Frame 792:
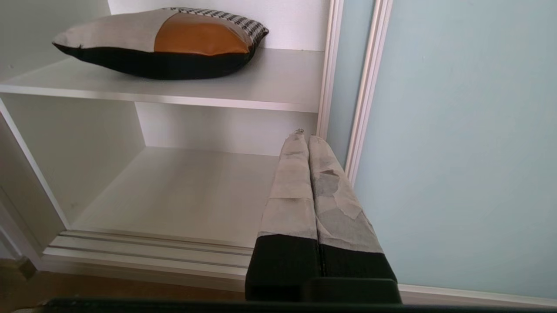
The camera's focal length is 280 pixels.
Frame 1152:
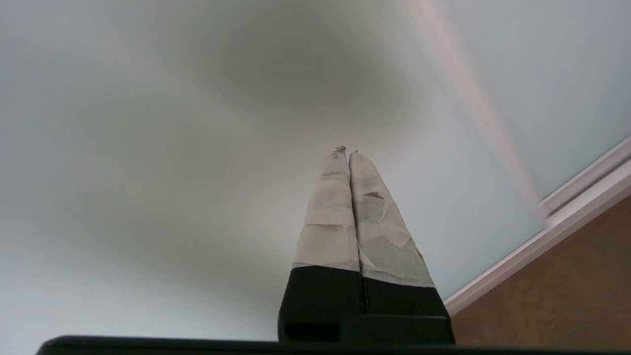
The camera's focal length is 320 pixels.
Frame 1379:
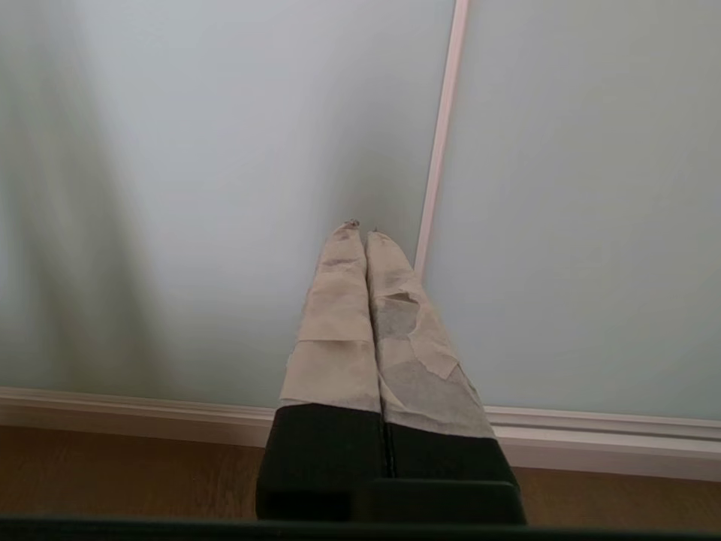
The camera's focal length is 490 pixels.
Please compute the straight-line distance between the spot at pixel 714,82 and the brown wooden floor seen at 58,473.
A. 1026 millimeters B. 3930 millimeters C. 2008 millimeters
A. 1026 millimeters
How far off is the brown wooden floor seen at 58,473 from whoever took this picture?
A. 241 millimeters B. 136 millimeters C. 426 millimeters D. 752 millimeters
D. 752 millimeters
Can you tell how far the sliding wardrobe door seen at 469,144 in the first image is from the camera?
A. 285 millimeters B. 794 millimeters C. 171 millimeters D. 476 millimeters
D. 476 millimeters
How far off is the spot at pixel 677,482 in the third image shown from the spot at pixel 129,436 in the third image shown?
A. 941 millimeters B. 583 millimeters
A. 941 millimeters
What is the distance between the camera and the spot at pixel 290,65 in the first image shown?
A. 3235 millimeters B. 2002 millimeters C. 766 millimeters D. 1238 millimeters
C. 766 millimeters
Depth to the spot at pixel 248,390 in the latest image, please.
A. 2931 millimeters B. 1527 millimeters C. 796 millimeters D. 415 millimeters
C. 796 millimeters
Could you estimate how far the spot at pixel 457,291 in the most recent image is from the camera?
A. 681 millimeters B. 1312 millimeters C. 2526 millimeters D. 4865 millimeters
A. 681 millimeters
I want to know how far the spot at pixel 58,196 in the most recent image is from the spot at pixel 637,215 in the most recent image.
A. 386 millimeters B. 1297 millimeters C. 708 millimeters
C. 708 millimeters
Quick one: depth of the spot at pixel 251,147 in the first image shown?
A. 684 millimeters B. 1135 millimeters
B. 1135 millimeters
